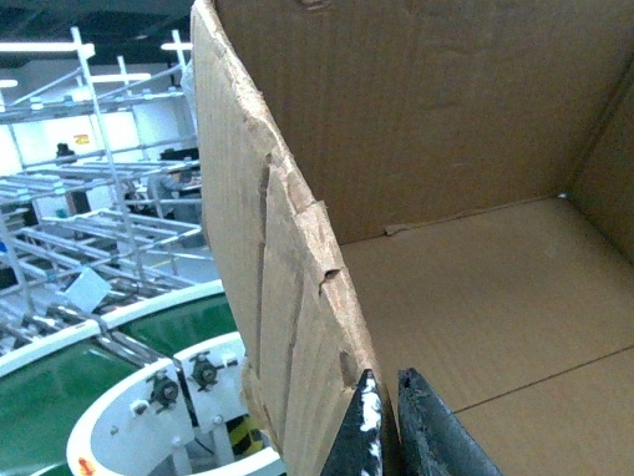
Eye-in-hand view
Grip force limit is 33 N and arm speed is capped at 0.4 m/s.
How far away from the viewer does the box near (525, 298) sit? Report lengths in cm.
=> 33.9
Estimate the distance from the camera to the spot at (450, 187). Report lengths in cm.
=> 36.8
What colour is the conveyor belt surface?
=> The conveyor belt surface is green.
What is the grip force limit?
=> The grip force limit is 33 N.
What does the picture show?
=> A dark gripper is at the edge of an open cardboard box, with a curved green conveyor and metal racks in the background.
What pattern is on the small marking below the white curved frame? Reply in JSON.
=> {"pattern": "diagonal stripes"}
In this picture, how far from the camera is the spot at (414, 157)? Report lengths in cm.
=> 33.6
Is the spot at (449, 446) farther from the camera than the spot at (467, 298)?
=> No.
